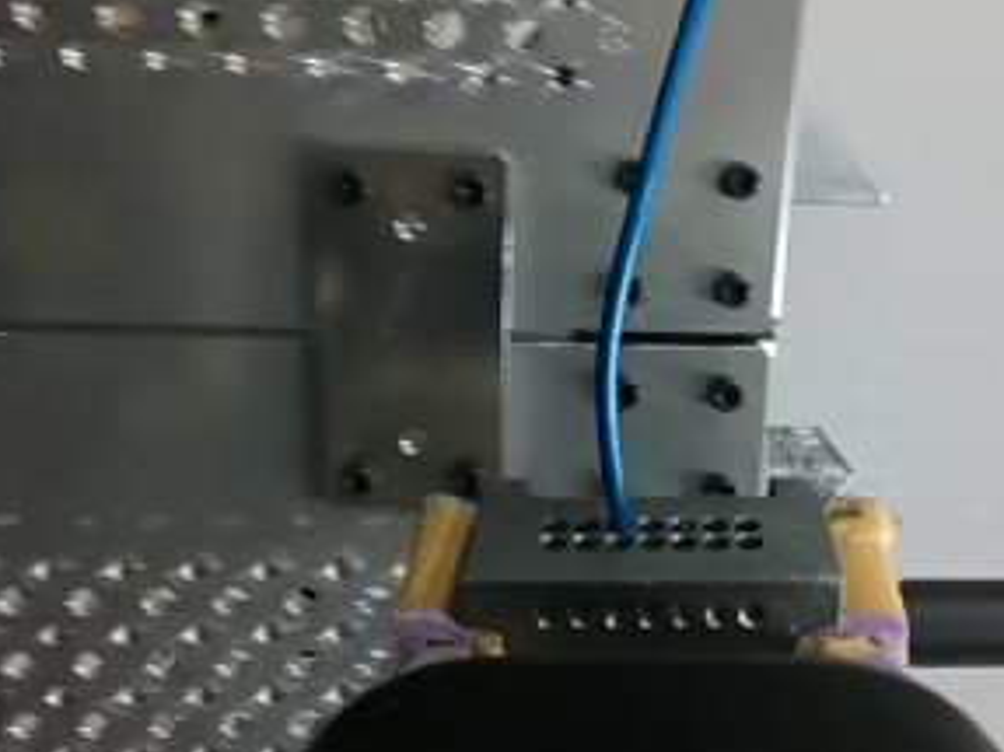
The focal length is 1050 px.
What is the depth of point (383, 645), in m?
0.312
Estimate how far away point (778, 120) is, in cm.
28.3
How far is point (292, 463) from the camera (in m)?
0.296
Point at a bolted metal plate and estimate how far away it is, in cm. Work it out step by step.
Pixel: (407, 330)
Edges: (405, 152), (405, 505)
Apparent size = 505 − 152 = 353 px
Real size ≈ 9.7 cm
Distance from the camera = focal length × real size / apparent size = 1050 × 9.7 / 353 = 28.9 cm
